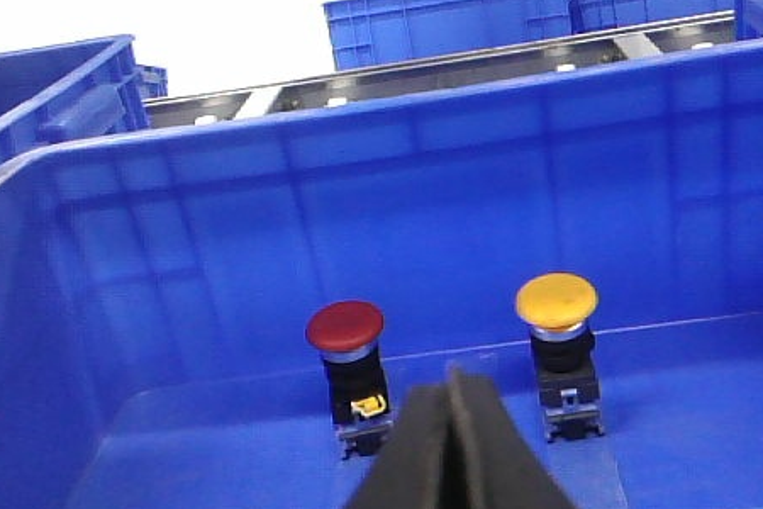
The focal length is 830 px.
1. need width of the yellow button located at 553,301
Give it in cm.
Close to 3.8 centimetres.
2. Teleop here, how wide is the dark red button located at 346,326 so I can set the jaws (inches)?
Close to 1.5 inches.
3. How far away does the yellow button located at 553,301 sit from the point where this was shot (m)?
It's about 0.395 metres away.
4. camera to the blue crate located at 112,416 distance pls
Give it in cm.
Approximately 48.8 centimetres.
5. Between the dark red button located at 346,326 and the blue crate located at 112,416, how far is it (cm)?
About 17.4 centimetres.
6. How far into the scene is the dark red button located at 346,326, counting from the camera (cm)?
Depth: 41.2 centimetres.
